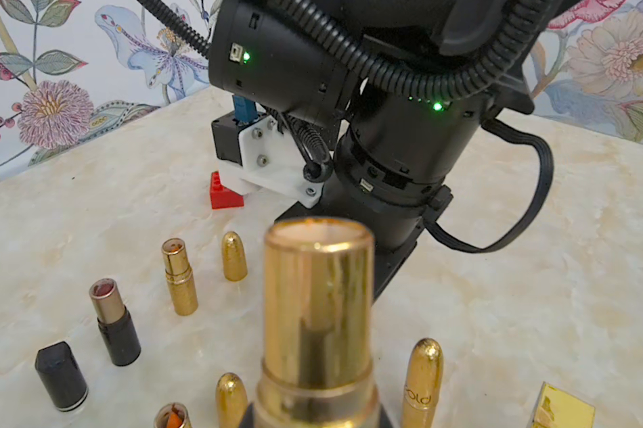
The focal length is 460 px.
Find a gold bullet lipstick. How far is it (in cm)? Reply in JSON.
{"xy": [181, 280], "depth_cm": 33.6}
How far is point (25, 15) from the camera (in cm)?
50.5
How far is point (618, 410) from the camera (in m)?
0.290
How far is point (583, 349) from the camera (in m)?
0.327
